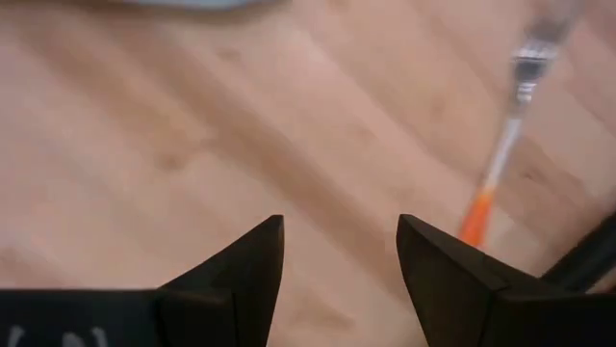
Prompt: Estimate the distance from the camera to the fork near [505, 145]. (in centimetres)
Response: 26.5

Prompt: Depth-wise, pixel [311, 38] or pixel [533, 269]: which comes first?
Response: pixel [311, 38]

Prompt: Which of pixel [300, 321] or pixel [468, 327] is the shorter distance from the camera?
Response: pixel [468, 327]

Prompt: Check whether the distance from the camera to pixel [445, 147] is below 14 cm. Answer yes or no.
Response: no

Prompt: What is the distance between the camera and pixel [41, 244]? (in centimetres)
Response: 26.3

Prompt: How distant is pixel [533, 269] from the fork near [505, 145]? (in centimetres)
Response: 12.3

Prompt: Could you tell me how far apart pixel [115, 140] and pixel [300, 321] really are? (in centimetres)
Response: 22.3

